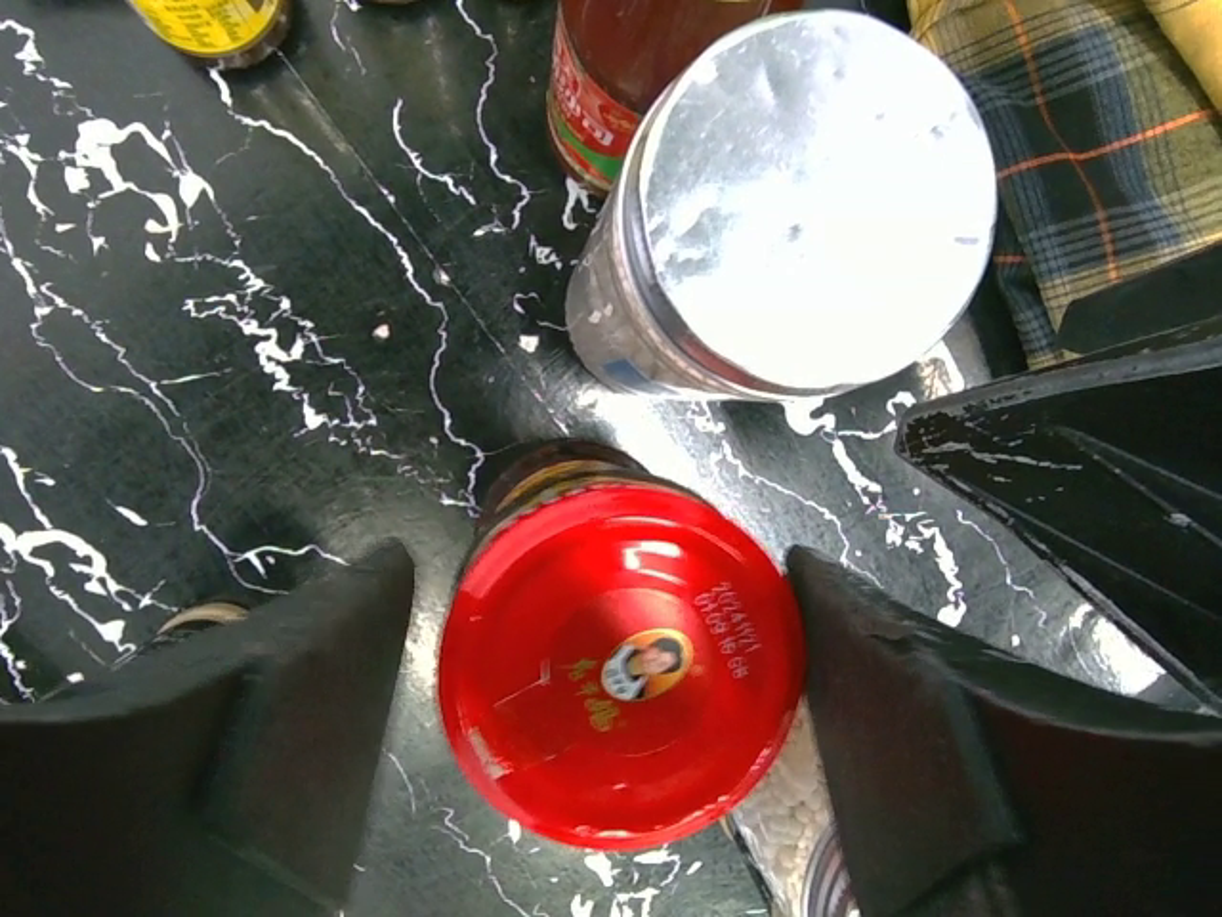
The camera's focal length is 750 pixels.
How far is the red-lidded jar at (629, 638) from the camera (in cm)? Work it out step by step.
Actual span ≈ 6.4 cm
Edges: (561, 839), (680, 488)
Apparent span = √((680 - 561)² + (839 - 488)²) = 371 px
Distance from the camera = focal length · actual span / apparent span = 750 · 6.4 / 371 = 12.9 cm
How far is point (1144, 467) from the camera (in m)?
0.12
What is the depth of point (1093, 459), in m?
0.13
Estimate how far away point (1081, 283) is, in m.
0.24
